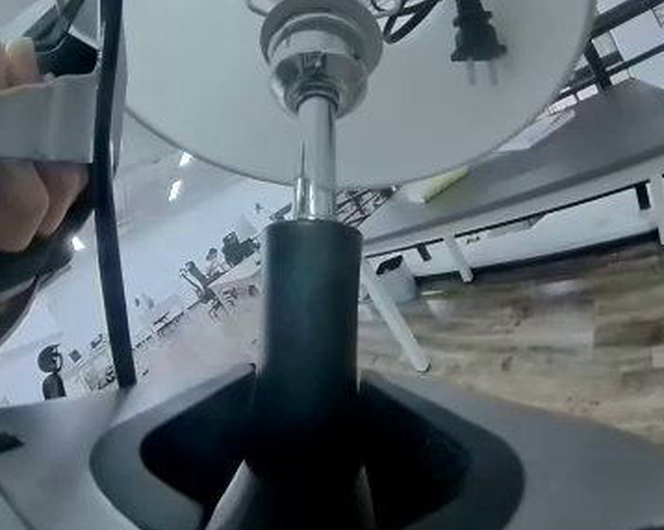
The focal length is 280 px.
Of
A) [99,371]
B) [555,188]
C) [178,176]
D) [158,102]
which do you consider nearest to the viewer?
[158,102]

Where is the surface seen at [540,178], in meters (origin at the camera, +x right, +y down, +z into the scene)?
(0.517, -0.194, 0.583)

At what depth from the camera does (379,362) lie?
1617mm

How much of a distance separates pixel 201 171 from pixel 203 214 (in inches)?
32.80

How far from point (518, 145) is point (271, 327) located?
1124 millimetres

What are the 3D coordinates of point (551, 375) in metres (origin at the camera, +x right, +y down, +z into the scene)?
(0.837, 0.446, 0.919)

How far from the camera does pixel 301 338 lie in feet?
0.283

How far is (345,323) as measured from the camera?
0.300ft

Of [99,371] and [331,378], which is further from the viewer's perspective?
[99,371]

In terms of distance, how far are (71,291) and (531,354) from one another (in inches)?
218.21

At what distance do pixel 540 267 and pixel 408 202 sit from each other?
0.964 metres

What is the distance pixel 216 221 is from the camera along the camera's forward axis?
4880 mm

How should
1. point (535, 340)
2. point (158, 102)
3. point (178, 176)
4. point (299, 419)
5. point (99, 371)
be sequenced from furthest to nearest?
point (178, 176)
point (99, 371)
point (535, 340)
point (158, 102)
point (299, 419)

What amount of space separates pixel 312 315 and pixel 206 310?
5.512 meters

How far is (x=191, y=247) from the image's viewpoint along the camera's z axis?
15.922 feet

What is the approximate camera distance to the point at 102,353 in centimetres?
359.0

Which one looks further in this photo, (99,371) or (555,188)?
(99,371)

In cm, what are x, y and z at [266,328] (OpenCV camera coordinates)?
(-2.1, 2.1, 9.0)

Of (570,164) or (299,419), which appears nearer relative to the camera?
(299,419)

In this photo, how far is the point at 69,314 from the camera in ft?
11.159

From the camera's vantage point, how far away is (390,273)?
198.0 centimetres

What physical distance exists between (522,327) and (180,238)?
521.4 cm

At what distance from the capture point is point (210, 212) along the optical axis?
190.95 inches
